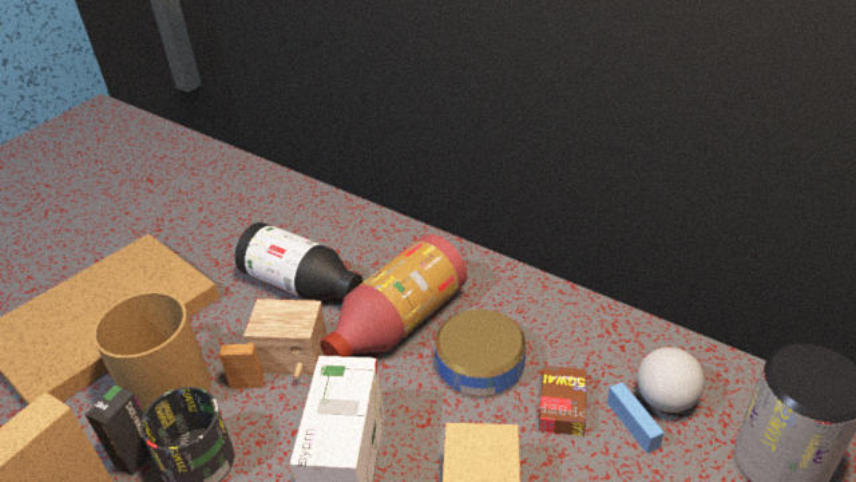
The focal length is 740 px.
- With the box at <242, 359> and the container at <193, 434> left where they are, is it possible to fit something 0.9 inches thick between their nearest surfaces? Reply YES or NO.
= YES
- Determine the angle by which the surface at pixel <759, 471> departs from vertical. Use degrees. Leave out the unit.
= 0
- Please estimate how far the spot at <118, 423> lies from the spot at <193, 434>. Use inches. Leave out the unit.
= 2.9
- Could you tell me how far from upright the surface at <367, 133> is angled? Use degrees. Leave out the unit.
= 0
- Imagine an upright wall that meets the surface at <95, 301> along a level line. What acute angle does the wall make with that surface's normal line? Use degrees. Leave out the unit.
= 0
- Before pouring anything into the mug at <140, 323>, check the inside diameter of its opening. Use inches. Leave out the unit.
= 2.9
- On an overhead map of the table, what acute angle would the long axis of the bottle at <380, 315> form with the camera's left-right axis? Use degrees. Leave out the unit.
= 49
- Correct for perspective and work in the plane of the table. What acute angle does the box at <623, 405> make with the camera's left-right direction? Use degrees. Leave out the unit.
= 66
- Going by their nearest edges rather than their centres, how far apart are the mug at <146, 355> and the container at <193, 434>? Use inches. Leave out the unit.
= 0.8
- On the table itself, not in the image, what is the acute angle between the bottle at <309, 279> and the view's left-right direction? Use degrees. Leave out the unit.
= 31
